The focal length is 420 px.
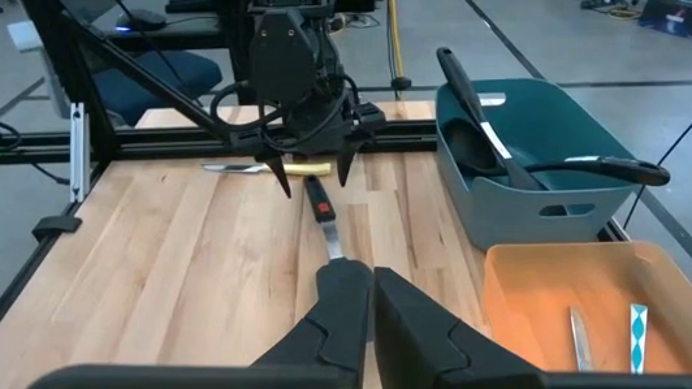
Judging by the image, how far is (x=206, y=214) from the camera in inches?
23.39

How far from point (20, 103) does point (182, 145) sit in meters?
2.815

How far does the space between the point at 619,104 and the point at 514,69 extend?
28.96 inches

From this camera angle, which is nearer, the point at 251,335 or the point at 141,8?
the point at 251,335

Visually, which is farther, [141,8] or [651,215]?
[651,215]

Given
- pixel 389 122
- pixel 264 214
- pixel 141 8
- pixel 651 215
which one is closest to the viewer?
pixel 264 214

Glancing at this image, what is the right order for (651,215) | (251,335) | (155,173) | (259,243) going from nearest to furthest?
(251,335)
(259,243)
(155,173)
(651,215)

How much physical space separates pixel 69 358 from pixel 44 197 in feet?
6.339

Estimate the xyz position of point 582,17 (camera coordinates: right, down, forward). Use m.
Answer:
(2.169, -1.623, 3.986)

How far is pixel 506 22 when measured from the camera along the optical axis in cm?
390.7

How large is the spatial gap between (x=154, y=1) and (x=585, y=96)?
101.98 inches

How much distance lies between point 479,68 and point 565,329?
117.47 inches

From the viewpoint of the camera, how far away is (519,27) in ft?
12.383

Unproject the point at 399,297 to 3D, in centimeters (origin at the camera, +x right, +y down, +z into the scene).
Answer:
(1.1, 2.1, 8.4)

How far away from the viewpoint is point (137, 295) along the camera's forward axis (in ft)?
1.581

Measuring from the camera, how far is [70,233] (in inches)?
22.26

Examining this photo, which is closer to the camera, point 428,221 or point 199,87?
point 428,221

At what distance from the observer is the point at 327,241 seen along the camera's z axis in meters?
0.545

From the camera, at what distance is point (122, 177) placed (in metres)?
0.668

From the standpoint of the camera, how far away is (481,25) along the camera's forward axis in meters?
3.870

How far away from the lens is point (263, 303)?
0.472 m

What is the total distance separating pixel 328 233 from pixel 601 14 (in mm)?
4527

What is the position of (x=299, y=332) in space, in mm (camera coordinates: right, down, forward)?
(-8, 23, 68)
